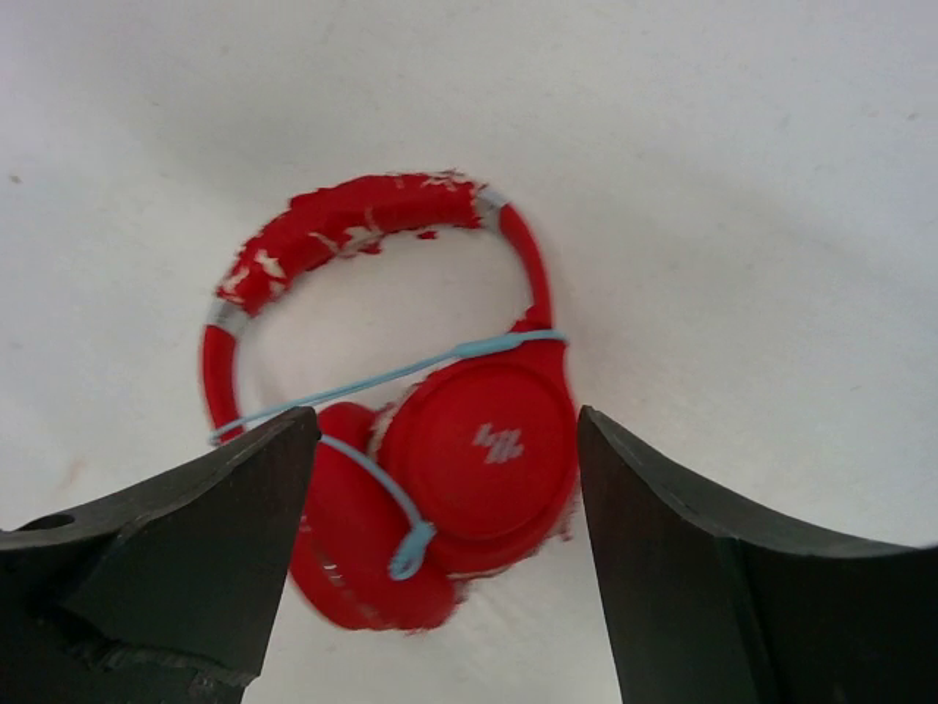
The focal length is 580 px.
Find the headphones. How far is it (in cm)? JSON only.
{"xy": [444, 484], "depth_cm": 20.0}
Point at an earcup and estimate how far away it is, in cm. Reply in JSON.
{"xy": [353, 527], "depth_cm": 19.3}
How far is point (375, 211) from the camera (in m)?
0.27
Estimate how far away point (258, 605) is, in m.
0.11
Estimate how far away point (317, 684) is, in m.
0.27
